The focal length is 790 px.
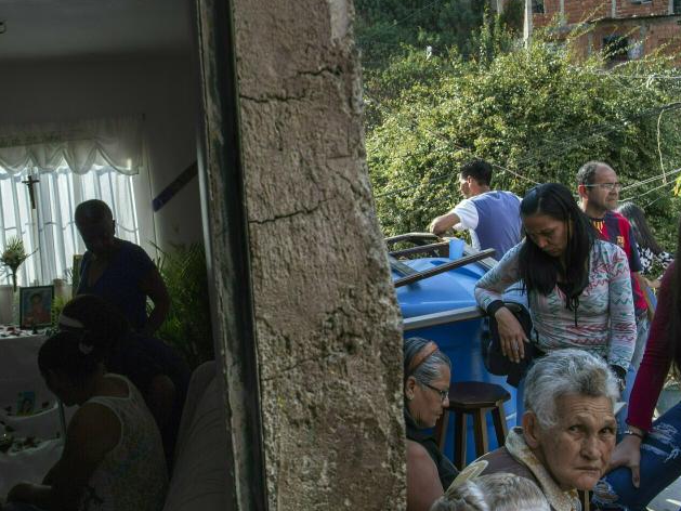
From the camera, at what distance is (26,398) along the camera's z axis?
19.8ft

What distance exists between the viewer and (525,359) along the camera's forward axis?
11.6ft

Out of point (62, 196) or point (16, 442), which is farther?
point (62, 196)

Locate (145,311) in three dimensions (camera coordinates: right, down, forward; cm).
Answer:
(-121, 35, 485)

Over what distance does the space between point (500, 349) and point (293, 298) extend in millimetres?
2415

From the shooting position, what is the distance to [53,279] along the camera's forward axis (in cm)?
830

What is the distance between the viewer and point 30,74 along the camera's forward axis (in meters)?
7.93

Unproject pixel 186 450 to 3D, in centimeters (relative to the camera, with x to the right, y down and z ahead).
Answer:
(-56, 72, 286)

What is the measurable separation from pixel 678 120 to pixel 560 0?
13.3 meters

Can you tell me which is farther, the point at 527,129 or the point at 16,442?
the point at 527,129

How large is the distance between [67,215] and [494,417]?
244 inches

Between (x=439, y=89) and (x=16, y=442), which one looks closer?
(x=16, y=442)

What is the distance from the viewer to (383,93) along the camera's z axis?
2121 cm

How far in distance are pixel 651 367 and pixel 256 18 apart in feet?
7.56

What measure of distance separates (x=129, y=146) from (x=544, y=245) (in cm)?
580

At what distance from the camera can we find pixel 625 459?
9.28 ft

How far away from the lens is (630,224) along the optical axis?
16.1 feet

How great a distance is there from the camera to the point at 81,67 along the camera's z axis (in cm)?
804

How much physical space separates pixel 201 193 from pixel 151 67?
7.03 metres

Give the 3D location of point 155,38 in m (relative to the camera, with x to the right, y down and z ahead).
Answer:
(-1.67, -1.96, 7.08)

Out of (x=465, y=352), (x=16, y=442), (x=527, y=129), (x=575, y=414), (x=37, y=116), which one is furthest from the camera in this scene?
(x=527, y=129)

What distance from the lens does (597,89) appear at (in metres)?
15.7

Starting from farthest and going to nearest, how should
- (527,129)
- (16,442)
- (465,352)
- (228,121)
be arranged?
(527,129) → (16,442) → (465,352) → (228,121)
